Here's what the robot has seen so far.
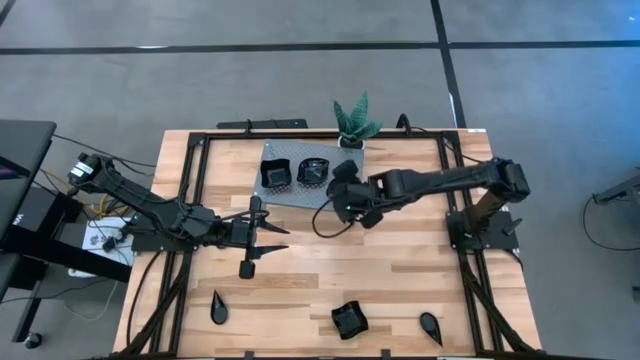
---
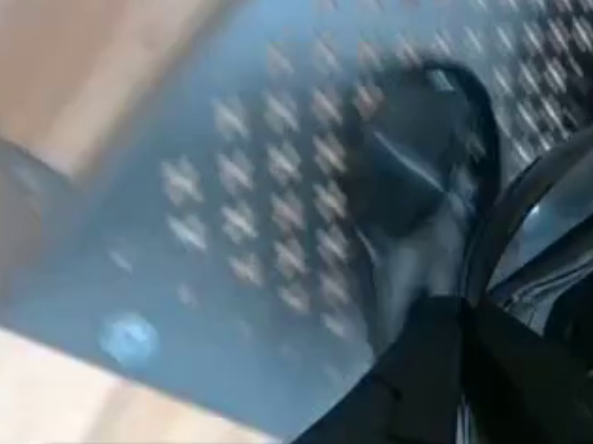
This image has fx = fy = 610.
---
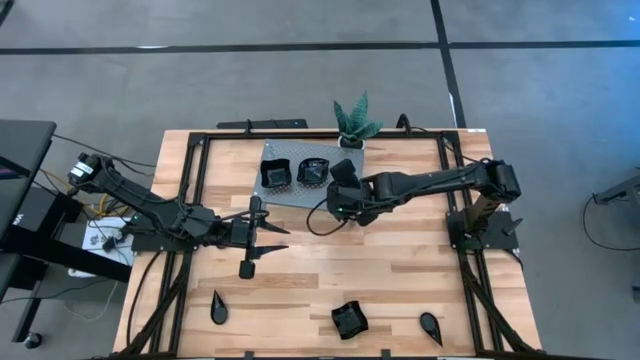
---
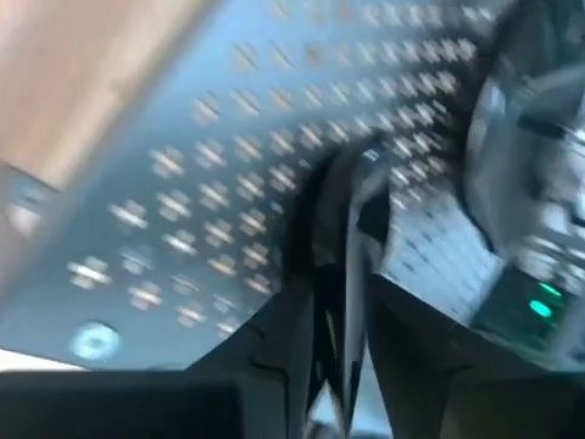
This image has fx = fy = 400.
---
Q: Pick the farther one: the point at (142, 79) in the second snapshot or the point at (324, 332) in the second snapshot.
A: The point at (142, 79) in the second snapshot is further away.
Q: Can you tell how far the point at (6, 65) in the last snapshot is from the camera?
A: Maybe 18.0 centimetres.
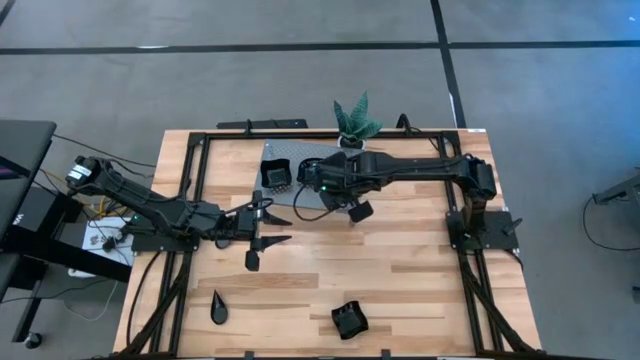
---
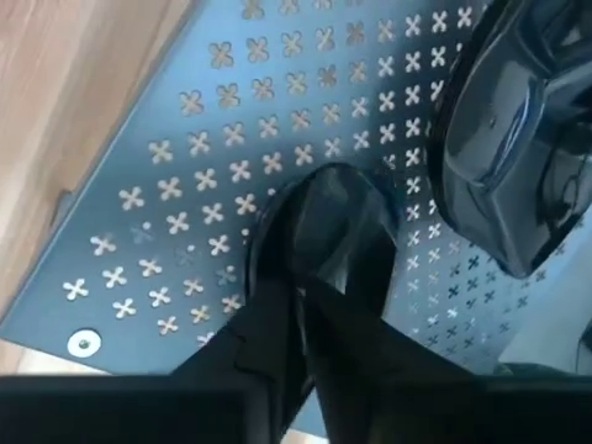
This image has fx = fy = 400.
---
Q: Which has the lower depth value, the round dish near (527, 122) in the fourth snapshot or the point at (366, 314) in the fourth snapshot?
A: The point at (366, 314) in the fourth snapshot is closer.
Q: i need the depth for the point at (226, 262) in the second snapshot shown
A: 13.5 centimetres.
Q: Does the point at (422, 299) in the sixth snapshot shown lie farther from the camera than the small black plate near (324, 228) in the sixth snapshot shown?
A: Yes
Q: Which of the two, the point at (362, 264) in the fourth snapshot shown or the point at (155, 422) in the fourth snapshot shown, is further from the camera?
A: The point at (362, 264) in the fourth snapshot shown is the more distant one.
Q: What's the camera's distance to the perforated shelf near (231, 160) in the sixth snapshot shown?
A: It's roughly 12.3 centimetres from the lens.
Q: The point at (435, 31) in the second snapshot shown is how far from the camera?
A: That's 14.5 centimetres.
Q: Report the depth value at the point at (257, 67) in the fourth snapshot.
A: It's about 10.4 centimetres away.
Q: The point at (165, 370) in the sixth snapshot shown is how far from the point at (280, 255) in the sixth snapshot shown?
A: About 5.9 centimetres apart.
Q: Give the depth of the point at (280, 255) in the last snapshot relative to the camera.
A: Its depth is about 12.1 centimetres.
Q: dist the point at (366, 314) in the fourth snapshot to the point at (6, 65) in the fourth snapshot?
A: About 19.1 centimetres.
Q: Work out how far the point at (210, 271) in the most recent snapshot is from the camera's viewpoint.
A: Roughly 13.1 centimetres from the viewpoint.
